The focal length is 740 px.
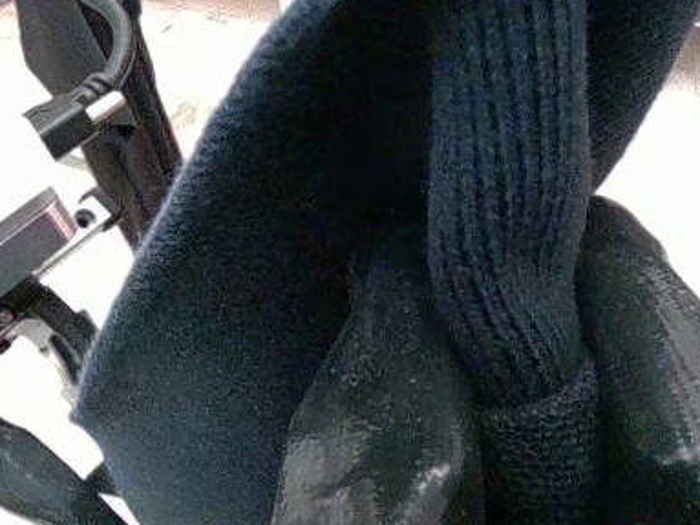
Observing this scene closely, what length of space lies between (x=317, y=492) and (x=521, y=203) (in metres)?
0.028

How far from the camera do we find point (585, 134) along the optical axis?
6.0 centimetres

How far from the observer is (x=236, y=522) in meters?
0.123

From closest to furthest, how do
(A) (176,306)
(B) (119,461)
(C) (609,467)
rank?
(C) (609,467)
(A) (176,306)
(B) (119,461)

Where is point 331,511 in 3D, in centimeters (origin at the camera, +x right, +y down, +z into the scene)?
(-0.1, 1.9, 5.5)

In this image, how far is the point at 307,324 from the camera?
96 mm

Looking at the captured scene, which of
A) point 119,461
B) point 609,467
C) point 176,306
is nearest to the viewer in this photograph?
point 609,467

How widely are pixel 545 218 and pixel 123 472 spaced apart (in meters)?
0.085

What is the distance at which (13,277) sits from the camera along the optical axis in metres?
0.164

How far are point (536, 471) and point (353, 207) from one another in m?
0.034

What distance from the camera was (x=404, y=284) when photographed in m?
0.069

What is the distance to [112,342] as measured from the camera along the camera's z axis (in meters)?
0.094

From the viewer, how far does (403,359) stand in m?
0.061

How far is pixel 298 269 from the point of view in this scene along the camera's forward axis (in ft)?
0.290

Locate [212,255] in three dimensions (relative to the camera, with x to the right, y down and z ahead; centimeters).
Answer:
(-1.5, -0.1, 8.2)

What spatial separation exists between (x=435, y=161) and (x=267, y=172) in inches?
0.74

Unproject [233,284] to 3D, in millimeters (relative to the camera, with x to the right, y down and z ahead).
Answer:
(-14, 3, 87)

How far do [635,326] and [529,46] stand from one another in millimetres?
26

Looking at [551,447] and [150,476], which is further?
[150,476]

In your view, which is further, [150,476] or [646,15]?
[150,476]

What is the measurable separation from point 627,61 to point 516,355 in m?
0.030

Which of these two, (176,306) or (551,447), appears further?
(176,306)

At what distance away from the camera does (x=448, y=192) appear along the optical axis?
0.061 metres
